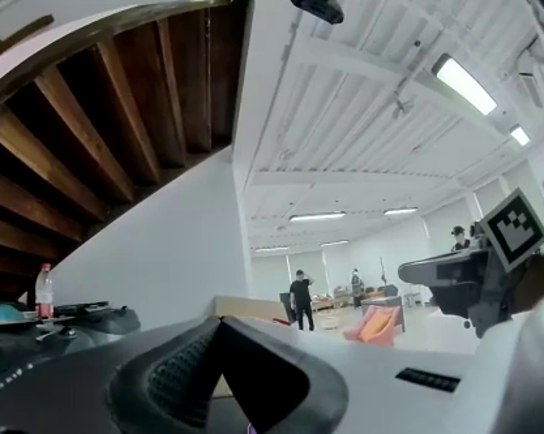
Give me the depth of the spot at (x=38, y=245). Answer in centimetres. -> 75.4 cm
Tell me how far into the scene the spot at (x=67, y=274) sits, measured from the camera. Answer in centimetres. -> 98.0 cm
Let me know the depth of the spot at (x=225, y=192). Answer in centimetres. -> 168.0 cm
